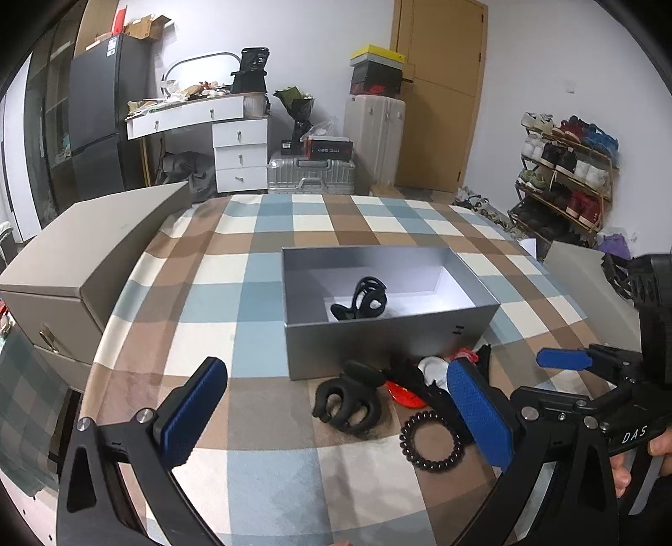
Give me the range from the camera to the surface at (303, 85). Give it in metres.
1.438 meters

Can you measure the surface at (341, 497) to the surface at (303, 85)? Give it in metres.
2.079 meters

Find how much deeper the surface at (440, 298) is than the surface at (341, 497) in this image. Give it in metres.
0.155 meters

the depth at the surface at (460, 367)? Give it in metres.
0.098 meters

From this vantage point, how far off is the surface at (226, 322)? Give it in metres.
0.239 meters

